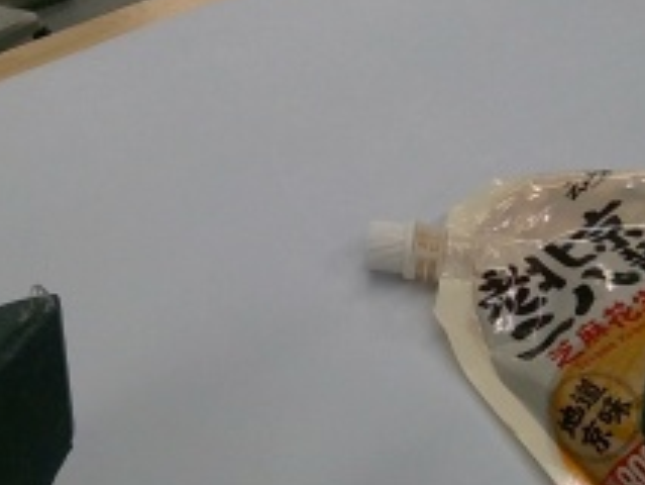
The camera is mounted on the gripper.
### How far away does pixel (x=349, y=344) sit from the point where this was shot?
21.6 centimetres

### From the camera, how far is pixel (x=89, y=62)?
37.9 centimetres

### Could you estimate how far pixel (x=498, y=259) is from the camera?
22.4 centimetres

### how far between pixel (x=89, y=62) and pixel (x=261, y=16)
10.6 centimetres

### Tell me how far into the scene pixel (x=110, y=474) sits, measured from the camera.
18.6 centimetres

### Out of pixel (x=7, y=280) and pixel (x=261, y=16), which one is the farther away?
pixel (x=261, y=16)

